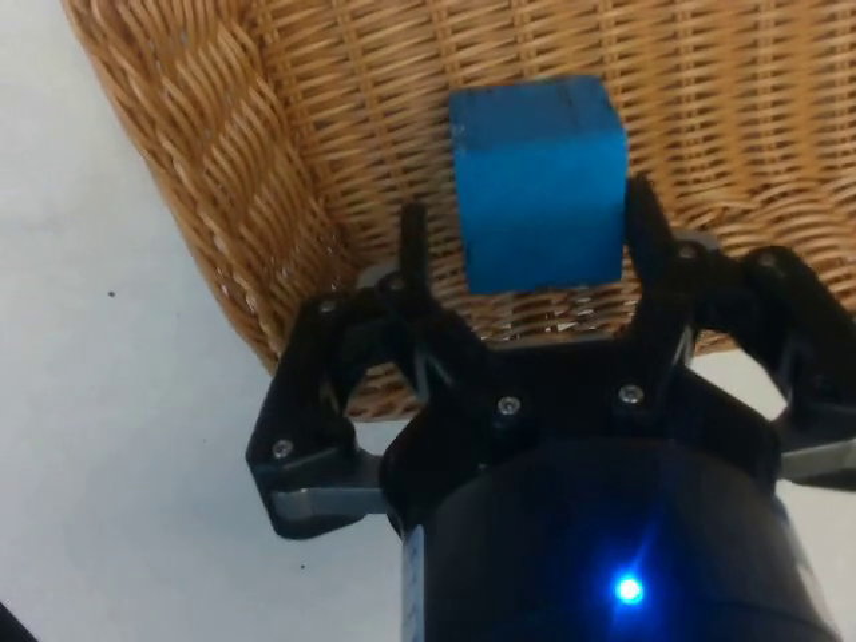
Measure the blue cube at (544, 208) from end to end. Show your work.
True size ≈ 6.8 cm
Opposite edges: (534, 83), (551, 285)
Size in the image = √((551 − 534)² + (285 − 83)²) = 203 px
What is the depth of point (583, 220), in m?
0.245
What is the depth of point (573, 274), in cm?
25.5
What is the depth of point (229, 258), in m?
0.261
